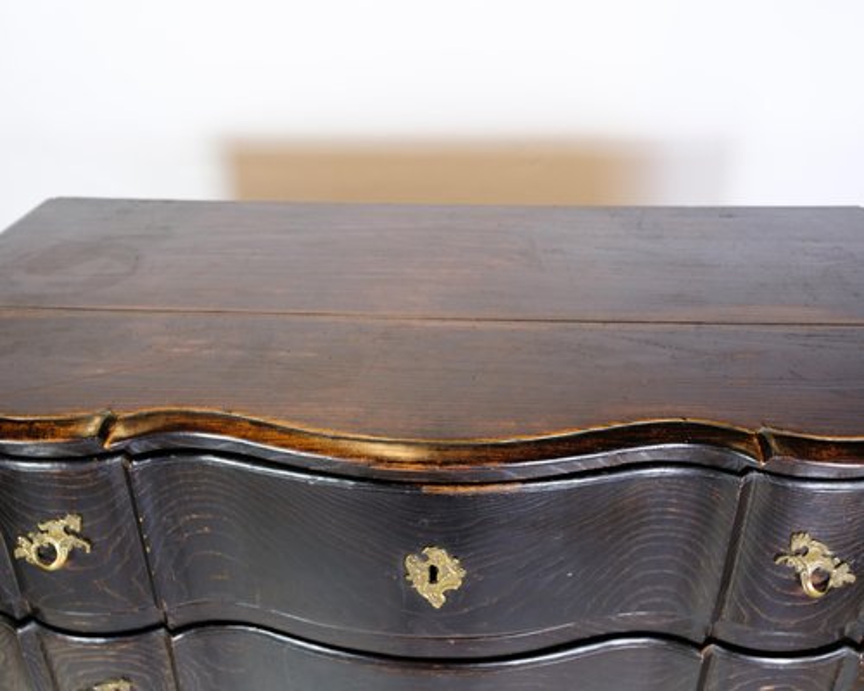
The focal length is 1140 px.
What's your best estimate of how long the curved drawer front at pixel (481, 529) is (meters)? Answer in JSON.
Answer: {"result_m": 0.593}
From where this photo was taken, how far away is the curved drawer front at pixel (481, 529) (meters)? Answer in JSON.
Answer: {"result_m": 1.145}
